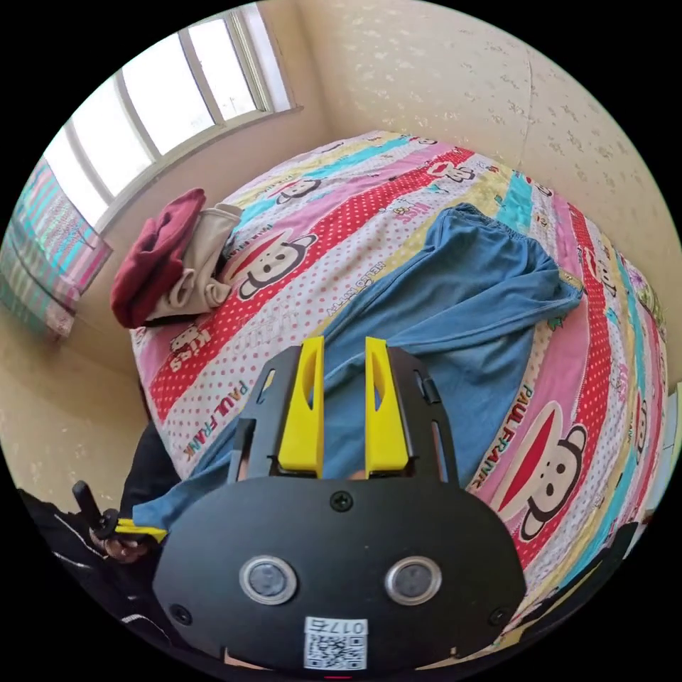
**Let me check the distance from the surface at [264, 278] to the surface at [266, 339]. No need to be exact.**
17cm

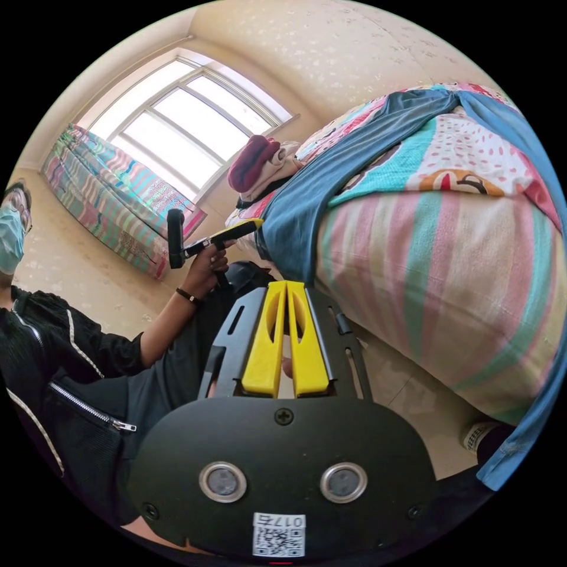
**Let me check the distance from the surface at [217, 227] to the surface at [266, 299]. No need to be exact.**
164cm

